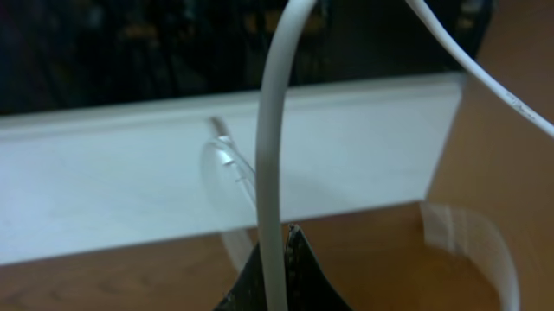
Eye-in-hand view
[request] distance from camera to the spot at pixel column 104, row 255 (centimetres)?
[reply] 72.5 cm.
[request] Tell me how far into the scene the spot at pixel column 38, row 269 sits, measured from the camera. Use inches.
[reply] 27.4 in.
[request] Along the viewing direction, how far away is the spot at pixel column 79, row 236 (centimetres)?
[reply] 70.0 cm.
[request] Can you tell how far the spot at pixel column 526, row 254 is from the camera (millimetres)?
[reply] 550 mm.
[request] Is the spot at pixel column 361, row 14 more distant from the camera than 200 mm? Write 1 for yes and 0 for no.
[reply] 1
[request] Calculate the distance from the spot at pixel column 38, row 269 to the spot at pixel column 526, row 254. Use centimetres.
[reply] 110.2 cm.
